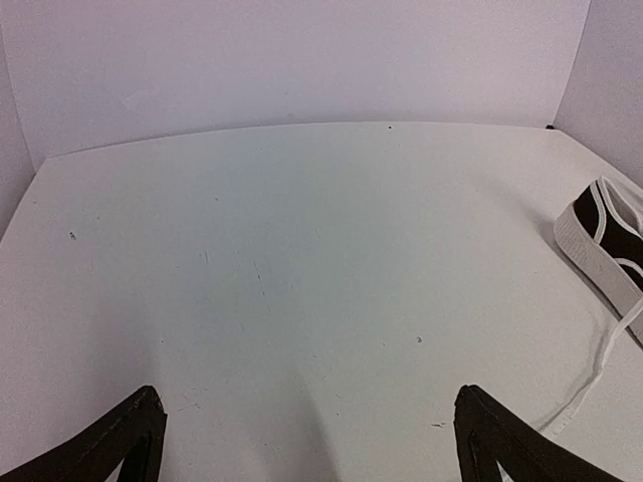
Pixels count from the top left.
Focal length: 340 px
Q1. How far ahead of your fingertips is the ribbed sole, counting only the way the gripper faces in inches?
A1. 7

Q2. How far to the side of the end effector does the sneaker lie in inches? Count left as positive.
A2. -11

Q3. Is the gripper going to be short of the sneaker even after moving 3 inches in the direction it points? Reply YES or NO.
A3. YES

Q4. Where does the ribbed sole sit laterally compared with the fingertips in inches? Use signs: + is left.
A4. -11

